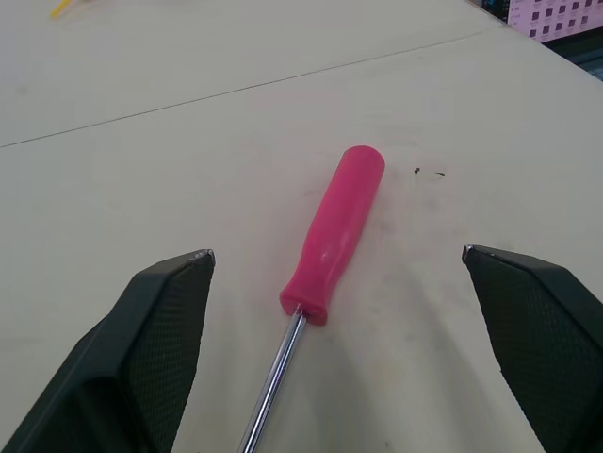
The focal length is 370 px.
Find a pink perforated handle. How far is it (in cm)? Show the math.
Pixel: (337, 224)
Edge pixels: (311, 223), (357, 241)
Apparent size = √((357 − 311)² + (241 − 223)²) = 49 px
Actual size ≈ 2.0 cm
Distance = focal length × actual size / apparent size = 370 × 2.0 / 49 = 15.1 cm
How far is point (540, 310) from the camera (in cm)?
6.9
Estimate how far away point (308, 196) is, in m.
0.174
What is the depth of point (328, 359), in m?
0.125
